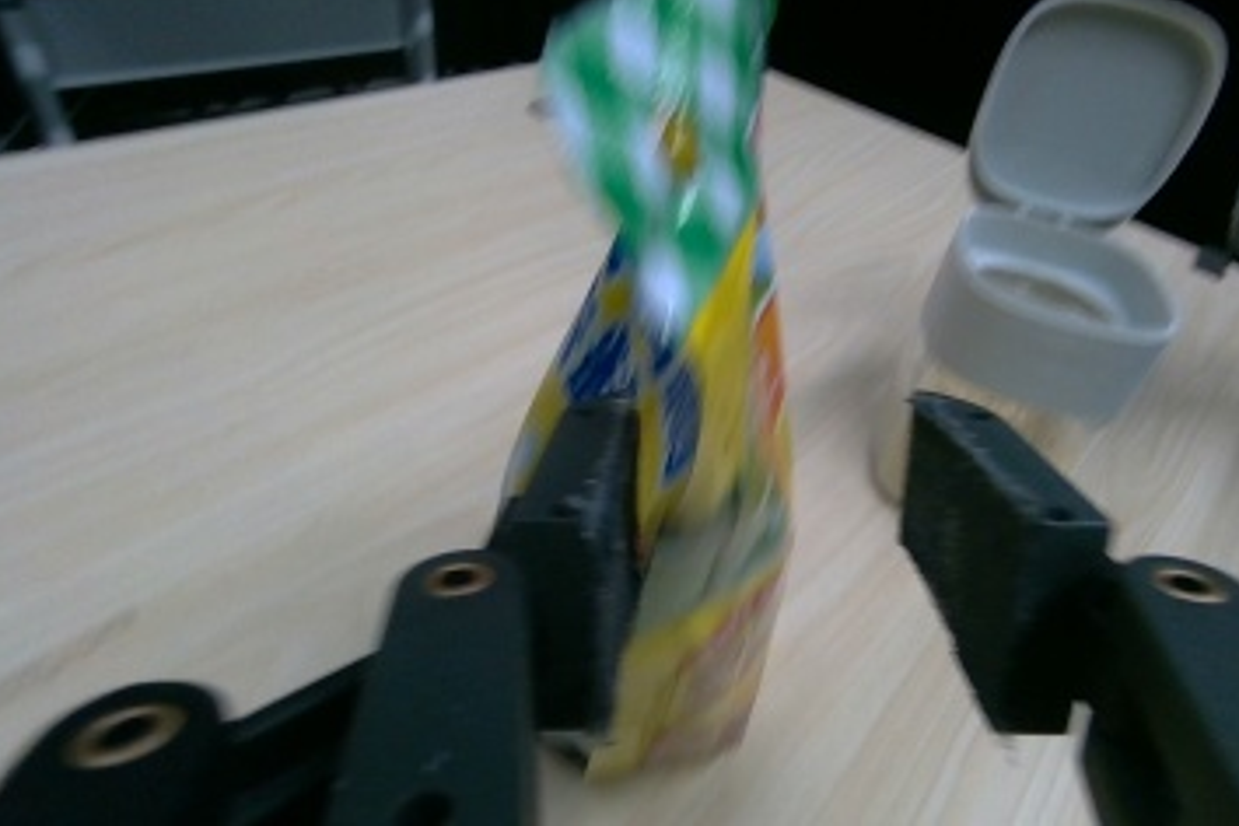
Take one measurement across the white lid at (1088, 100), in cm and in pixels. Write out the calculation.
Real span ~ 7.5 cm
Edge pixels: (999, 65), (1191, 142)
Apparent span = sqrt((1191 - 999)**2 + (142 - 65)**2) = 207 px
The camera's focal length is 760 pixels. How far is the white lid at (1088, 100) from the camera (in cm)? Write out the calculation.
Distance from the camera = focal length * real span / apparent span = 760 * 7.5 / 207 = 27.5 cm
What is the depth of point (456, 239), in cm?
40.2
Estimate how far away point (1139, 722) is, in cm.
6.2
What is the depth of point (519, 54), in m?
2.44
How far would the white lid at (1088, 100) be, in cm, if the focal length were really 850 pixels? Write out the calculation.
Distance from the camera = focal length * real span / apparent span = 850 * 7.5 / 207 = 30.8 cm
